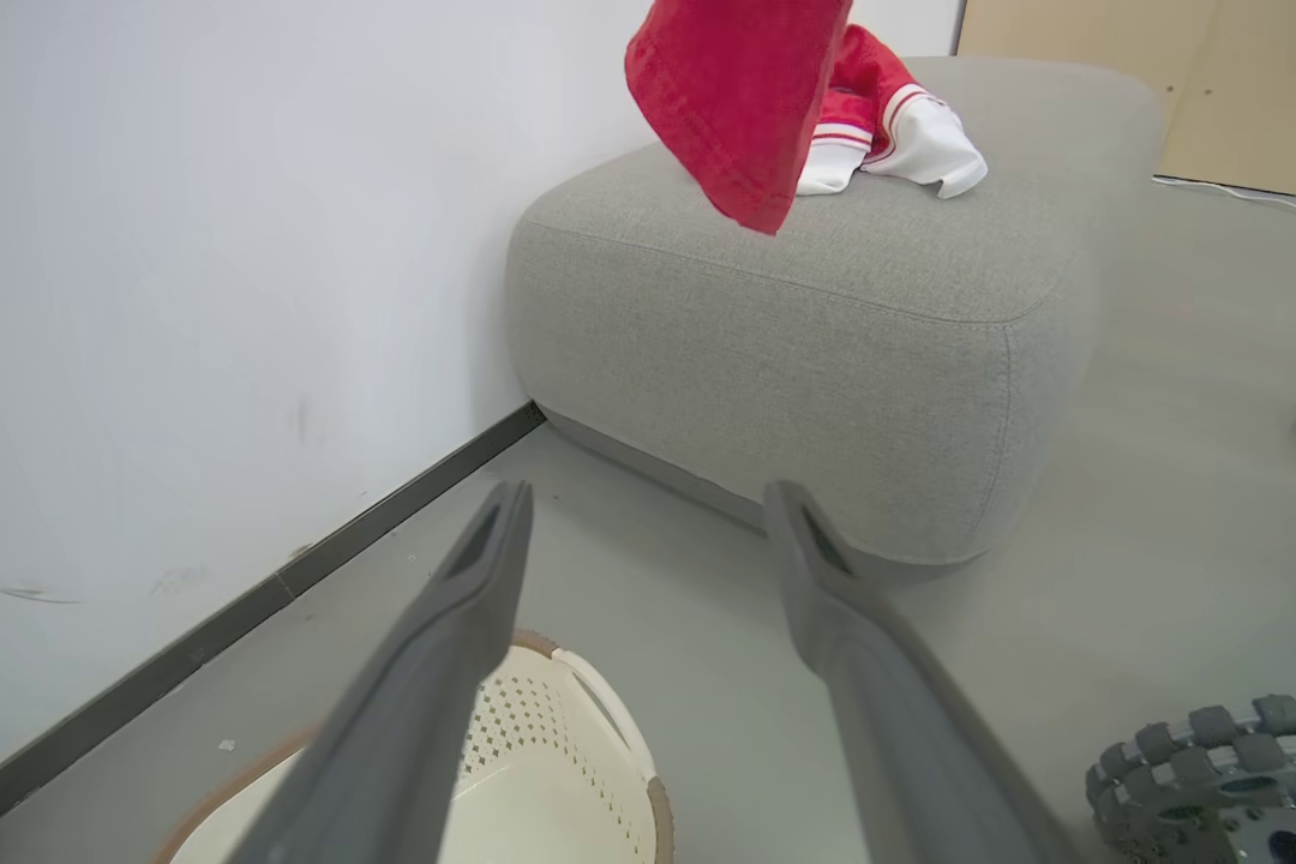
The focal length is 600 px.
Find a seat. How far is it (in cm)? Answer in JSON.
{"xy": [805, 313], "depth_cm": 43.5}
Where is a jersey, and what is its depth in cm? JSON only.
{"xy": [889, 120], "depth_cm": 48.3}
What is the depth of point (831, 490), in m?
0.483
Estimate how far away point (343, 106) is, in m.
0.496
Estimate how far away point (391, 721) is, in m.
0.059
